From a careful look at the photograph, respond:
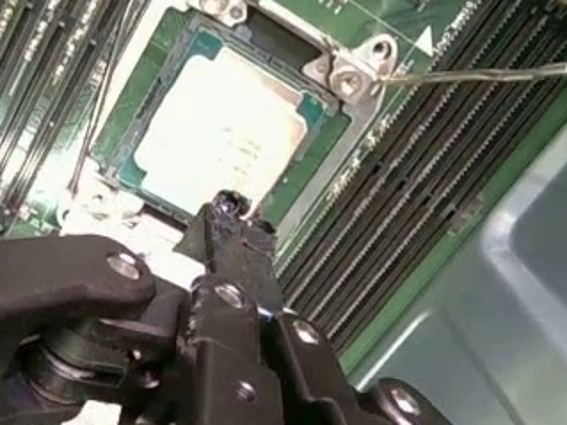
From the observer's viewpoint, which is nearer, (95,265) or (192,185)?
(95,265)

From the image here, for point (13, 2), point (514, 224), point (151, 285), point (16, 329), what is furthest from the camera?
point (514, 224)

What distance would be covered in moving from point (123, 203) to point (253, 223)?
73mm

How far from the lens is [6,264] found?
93 mm

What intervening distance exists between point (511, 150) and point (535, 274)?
0.133 ft

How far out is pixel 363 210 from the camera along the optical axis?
0.785 ft

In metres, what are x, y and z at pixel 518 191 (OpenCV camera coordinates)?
(0.075, -0.006, 0.244)

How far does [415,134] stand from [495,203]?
0.038m

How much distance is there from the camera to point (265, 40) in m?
0.213

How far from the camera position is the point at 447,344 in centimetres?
23.2

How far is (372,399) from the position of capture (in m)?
0.122

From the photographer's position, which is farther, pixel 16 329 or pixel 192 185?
pixel 192 185

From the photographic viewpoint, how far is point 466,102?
0.749ft

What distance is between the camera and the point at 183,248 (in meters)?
0.163

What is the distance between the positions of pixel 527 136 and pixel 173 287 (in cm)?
15.0

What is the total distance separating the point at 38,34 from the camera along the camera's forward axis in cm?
20.1

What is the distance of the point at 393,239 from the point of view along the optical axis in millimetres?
243

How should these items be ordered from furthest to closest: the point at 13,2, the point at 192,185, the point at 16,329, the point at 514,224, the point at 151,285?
the point at 514,224
the point at 192,185
the point at 13,2
the point at 151,285
the point at 16,329

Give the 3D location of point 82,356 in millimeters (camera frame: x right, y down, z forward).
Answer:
(-30, 22, 103)

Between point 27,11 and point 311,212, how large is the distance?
107 millimetres

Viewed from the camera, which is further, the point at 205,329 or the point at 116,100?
the point at 116,100

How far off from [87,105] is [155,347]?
0.400 feet

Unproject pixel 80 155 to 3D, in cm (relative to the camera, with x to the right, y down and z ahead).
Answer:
(-6.3, -1.8, 21.7)
